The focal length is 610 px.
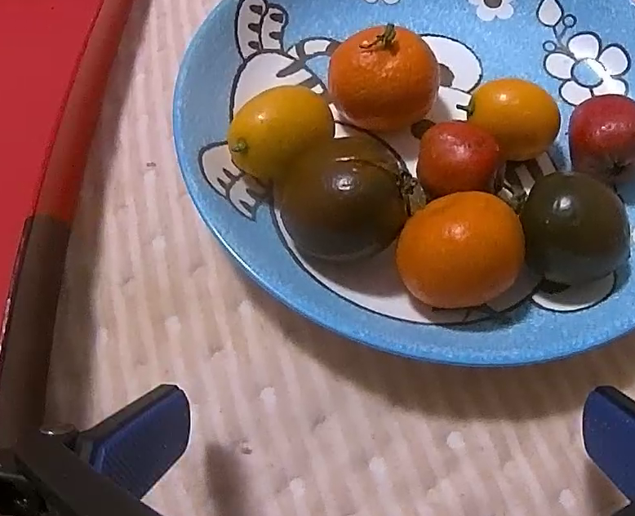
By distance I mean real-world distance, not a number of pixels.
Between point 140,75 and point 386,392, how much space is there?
17.3 cm

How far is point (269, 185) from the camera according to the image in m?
0.21

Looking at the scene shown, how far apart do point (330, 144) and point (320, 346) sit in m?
0.06

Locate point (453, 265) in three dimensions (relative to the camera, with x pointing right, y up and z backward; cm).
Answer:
(3.8, -0.2, -17.0)

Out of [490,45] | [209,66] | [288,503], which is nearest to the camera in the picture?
[288,503]

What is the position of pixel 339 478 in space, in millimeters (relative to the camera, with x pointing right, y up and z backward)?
(5, -64, -169)

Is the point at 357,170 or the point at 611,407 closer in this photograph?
the point at 611,407

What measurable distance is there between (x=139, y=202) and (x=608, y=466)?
173 mm

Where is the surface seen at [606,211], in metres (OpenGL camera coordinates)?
(0.088, 0.014, -0.173)

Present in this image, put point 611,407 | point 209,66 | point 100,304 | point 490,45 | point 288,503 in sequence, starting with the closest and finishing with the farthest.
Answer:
point 611,407, point 288,503, point 100,304, point 209,66, point 490,45

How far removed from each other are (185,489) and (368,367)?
2.63 inches

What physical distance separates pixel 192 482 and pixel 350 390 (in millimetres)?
55

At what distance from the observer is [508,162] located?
21.9 centimetres

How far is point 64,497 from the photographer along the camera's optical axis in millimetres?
77

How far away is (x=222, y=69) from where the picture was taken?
0.22 m

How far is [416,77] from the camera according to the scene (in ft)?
0.68

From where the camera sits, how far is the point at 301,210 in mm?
181

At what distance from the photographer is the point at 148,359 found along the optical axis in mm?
186

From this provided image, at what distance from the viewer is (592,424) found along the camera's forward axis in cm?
13.1

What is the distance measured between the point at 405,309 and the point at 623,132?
0.10 m

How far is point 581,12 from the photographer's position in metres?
0.24

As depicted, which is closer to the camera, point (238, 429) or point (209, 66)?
point (238, 429)

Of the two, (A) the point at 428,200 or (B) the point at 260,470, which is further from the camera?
(A) the point at 428,200
